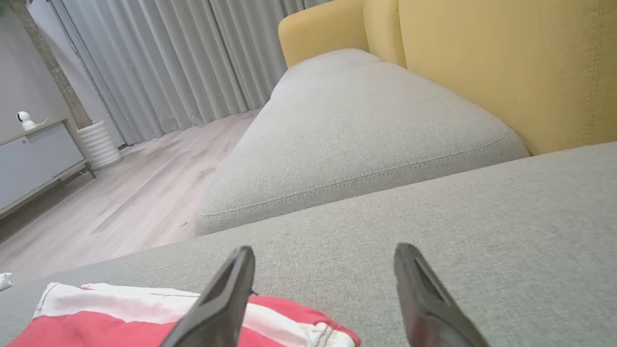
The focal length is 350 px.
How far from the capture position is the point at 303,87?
50.41 inches

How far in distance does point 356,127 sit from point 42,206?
2.79 metres

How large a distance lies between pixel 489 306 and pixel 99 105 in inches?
166.55

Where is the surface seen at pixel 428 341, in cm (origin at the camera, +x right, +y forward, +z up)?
(2.7, 7.3, -3.8)

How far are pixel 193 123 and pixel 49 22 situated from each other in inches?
58.19

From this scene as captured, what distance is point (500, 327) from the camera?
0.539 feet

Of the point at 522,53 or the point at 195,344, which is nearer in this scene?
the point at 195,344

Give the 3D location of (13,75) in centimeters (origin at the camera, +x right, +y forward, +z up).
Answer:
(-225.5, 278.1, 74.1)

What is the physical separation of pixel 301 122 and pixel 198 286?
0.55 meters

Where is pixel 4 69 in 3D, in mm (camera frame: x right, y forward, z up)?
(-2272, 2723, 774)

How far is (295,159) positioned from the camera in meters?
0.60

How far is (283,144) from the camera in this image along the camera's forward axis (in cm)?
67.1

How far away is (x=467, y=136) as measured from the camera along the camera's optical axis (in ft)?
1.73

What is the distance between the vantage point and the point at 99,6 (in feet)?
11.50

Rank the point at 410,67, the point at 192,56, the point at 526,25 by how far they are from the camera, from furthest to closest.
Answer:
the point at 192,56 → the point at 410,67 → the point at 526,25

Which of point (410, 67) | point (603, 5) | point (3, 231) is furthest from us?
point (3, 231)

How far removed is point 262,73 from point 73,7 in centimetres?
183.7

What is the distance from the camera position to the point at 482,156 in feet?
1.65

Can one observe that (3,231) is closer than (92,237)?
No

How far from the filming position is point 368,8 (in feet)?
7.14

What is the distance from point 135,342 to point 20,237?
2.39m

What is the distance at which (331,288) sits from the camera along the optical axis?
0.23m

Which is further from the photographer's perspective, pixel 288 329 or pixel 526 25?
pixel 526 25
